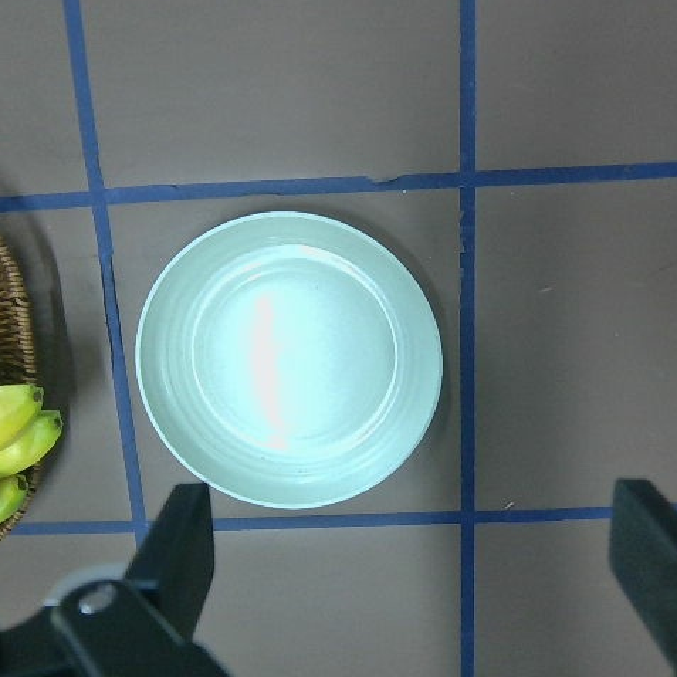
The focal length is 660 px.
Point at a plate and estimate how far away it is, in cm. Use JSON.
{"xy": [290, 361], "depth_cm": 44.6}
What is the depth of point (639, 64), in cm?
40.3
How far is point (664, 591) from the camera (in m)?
0.118
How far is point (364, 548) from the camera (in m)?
0.486
